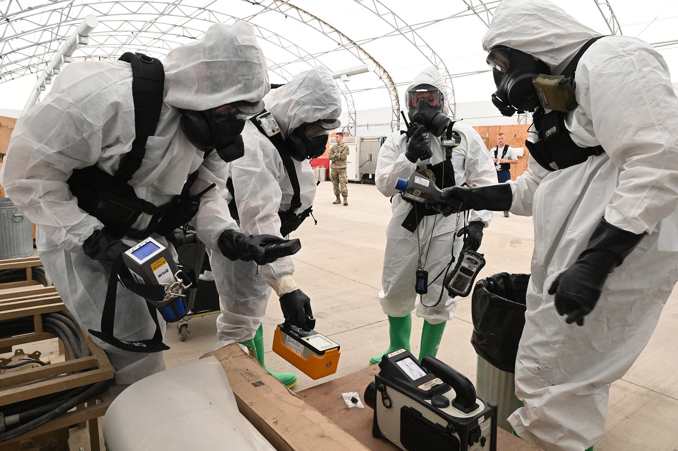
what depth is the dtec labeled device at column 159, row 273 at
approximately 1.4 m
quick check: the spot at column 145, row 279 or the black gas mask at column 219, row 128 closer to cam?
the spot at column 145, row 279
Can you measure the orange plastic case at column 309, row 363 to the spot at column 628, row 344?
approximately 0.9 m
